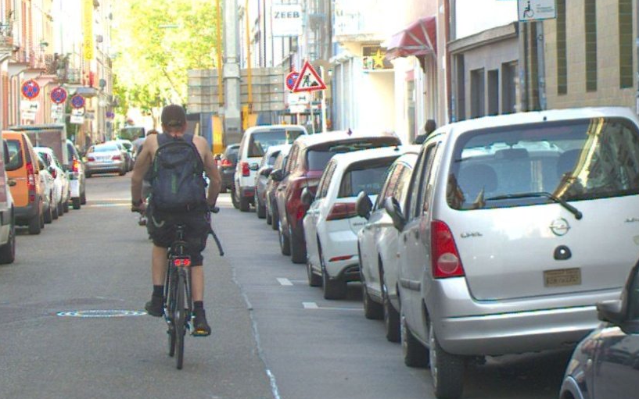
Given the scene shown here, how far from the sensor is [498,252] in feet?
51.1

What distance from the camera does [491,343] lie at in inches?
615

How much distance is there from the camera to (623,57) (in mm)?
33947

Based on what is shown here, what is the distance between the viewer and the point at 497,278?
51.4 ft

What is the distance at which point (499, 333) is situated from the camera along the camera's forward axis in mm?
15547

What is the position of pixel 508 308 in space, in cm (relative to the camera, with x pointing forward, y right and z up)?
(1564, 110, -63)

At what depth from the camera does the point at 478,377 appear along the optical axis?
1579cm

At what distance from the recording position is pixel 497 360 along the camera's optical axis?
1585cm

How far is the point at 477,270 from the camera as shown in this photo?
1556 centimetres

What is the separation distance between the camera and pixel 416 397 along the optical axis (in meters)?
16.4
